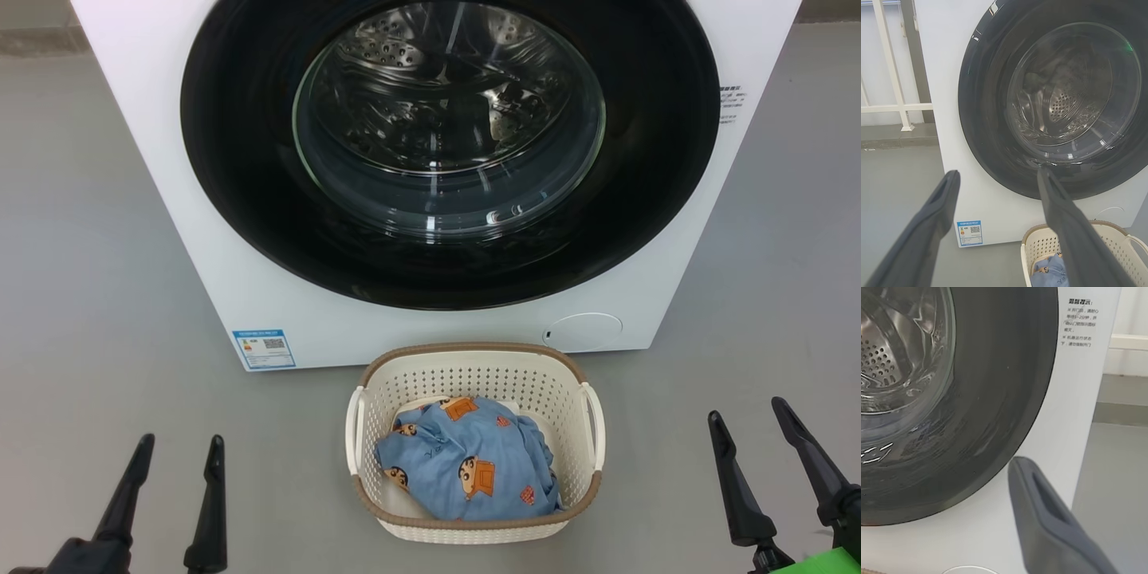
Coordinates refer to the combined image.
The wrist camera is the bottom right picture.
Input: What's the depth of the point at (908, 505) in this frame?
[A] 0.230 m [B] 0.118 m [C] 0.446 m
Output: C
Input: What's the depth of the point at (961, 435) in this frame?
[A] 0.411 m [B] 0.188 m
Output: A
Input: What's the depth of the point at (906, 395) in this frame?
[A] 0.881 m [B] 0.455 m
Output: B
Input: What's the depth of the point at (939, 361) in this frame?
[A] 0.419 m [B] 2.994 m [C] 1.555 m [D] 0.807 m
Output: A
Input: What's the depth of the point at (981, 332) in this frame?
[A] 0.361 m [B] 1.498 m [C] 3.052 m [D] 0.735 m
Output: A
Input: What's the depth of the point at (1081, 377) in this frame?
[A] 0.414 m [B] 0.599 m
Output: A
